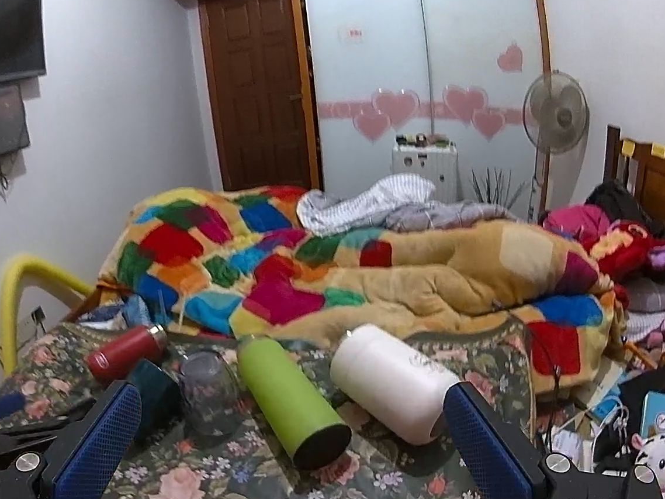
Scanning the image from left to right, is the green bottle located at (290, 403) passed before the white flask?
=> Yes.
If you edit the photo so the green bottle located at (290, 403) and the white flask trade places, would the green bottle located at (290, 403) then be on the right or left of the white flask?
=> Right.
